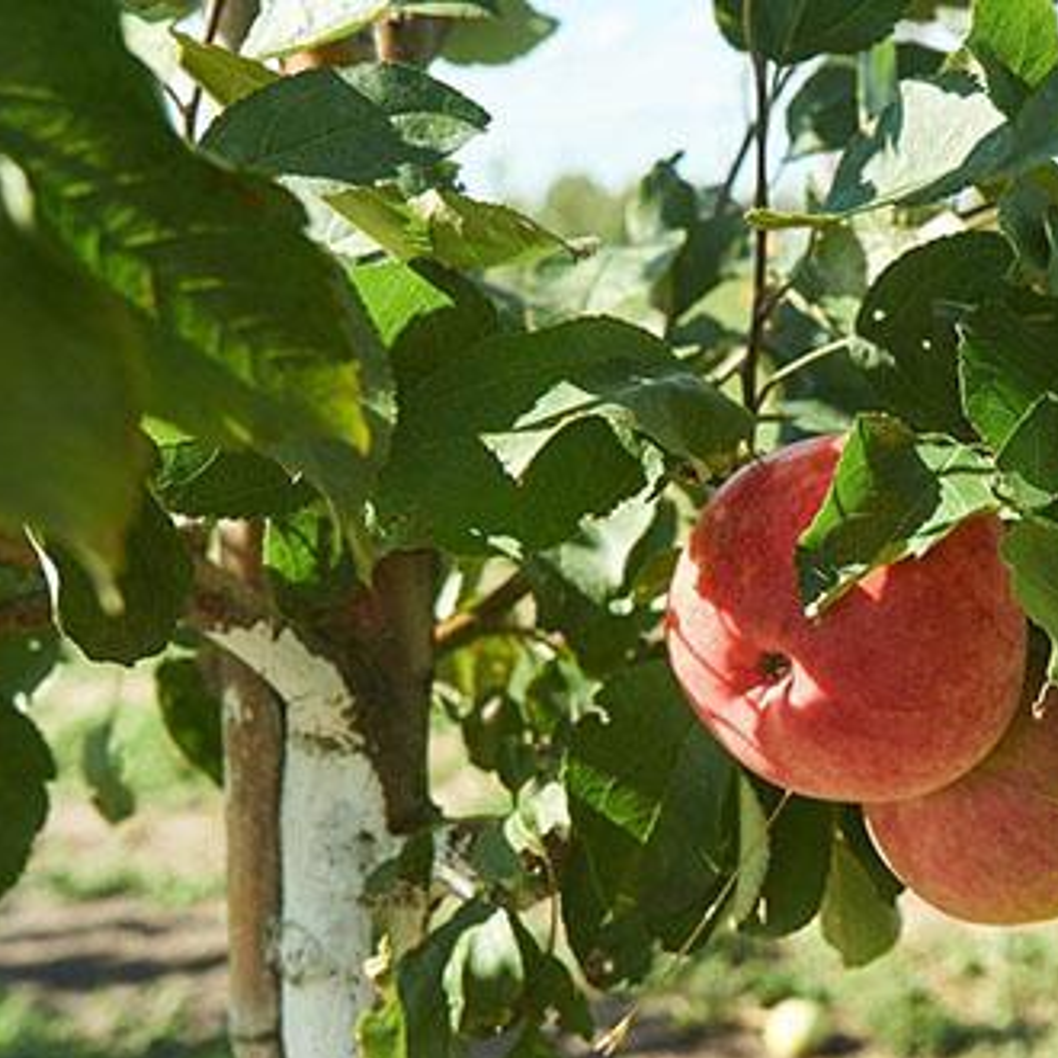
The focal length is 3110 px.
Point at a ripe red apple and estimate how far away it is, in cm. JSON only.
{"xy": [848, 658], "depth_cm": 75.7}
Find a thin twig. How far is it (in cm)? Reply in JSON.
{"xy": [758, 235], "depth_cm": 79.1}
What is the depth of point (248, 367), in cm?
53.0
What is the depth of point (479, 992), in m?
0.841
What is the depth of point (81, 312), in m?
0.489
